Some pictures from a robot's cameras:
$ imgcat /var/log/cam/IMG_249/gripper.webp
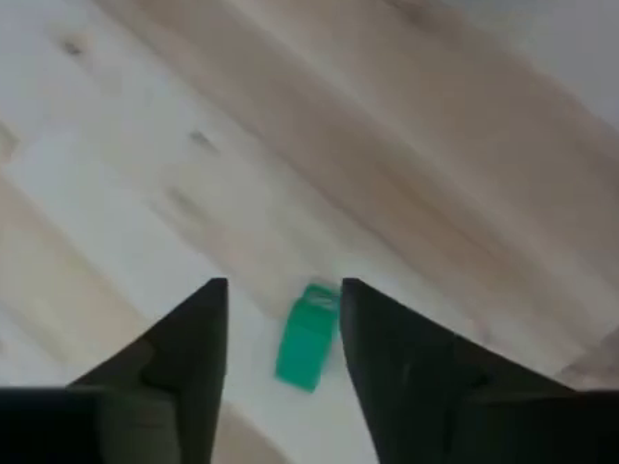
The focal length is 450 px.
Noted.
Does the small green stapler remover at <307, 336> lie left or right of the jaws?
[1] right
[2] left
1
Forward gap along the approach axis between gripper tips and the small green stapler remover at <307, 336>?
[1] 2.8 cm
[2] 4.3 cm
2
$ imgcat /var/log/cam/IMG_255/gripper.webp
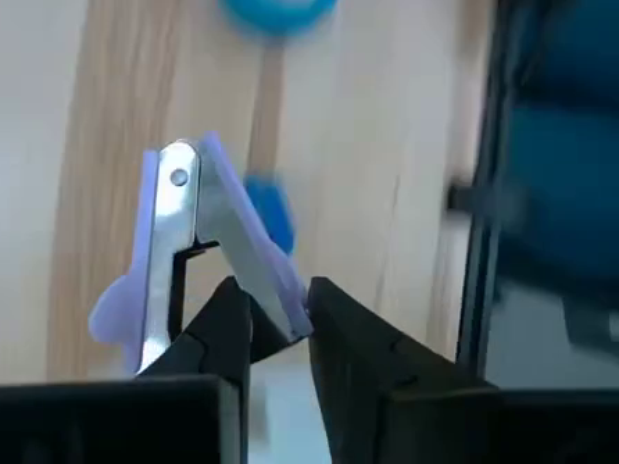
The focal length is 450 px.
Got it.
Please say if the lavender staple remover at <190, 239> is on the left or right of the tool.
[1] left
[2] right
1
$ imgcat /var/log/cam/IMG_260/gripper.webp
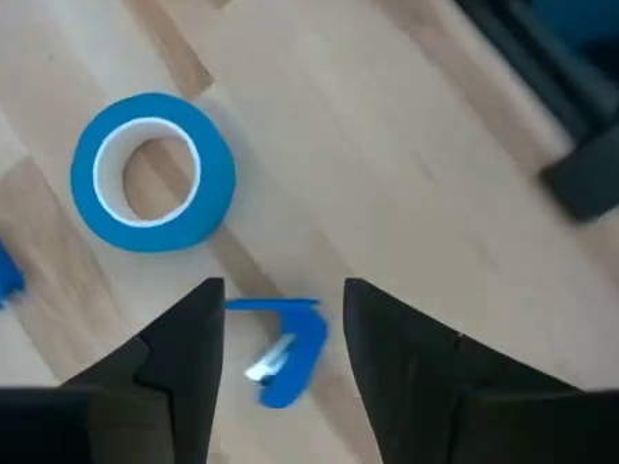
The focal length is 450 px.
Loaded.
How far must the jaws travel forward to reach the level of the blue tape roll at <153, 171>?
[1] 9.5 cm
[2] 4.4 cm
1
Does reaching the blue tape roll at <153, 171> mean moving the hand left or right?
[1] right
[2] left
2
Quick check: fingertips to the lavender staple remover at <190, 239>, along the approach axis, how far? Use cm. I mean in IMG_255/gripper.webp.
0.7 cm.
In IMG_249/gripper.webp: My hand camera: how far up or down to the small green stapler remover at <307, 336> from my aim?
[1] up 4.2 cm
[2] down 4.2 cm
2
